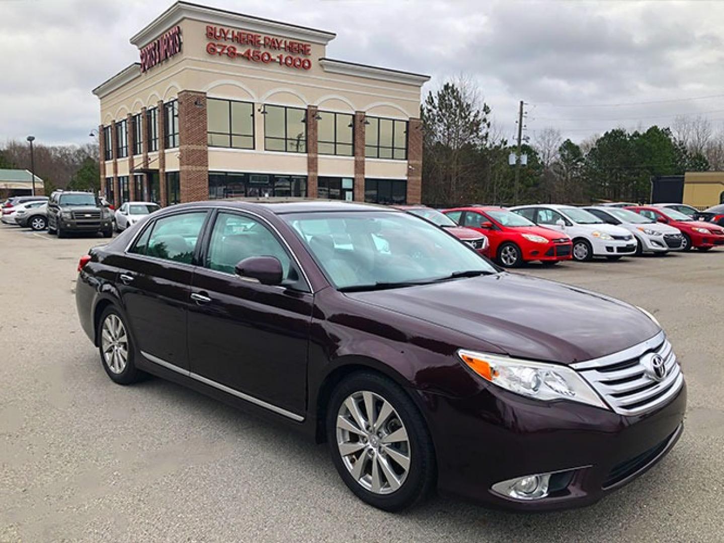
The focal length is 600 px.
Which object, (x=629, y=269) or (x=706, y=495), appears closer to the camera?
(x=706, y=495)

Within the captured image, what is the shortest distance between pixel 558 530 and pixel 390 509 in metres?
0.83

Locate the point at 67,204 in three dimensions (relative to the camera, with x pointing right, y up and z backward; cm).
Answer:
(-1171, 267, -2381)

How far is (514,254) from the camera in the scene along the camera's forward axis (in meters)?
14.4

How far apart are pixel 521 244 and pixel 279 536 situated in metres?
12.2

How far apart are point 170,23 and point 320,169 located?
11565 millimetres

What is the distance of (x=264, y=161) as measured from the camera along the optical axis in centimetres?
3500

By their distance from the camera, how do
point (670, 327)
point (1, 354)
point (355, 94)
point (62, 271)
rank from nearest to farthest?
point (1, 354), point (670, 327), point (62, 271), point (355, 94)

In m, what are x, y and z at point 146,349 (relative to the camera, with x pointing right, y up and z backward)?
(-1.71, -0.62, -4.76)

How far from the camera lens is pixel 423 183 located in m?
48.0

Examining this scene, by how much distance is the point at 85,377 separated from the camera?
17.7 feet

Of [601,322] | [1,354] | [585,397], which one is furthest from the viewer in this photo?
[1,354]

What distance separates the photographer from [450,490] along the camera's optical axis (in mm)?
2830

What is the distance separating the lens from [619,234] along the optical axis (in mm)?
15734

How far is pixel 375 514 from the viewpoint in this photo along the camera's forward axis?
121 inches

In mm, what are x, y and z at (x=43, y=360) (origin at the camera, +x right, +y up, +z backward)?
(-3158, -884, -5926)

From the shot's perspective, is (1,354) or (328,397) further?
(1,354)

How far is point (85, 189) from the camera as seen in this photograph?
7381cm

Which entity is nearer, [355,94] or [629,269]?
[629,269]

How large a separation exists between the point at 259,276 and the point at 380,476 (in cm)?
133

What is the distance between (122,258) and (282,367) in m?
2.35

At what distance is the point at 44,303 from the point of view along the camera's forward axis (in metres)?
9.00

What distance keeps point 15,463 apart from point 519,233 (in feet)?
40.5
